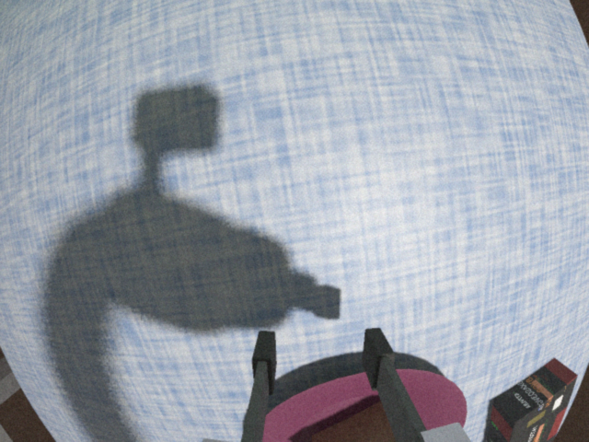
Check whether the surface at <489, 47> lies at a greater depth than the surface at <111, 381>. no
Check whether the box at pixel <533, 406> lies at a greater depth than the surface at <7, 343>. no
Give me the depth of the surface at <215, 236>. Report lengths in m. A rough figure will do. 0.17
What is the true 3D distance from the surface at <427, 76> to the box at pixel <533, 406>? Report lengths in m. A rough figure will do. 0.30
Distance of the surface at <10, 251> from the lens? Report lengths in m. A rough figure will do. 0.18
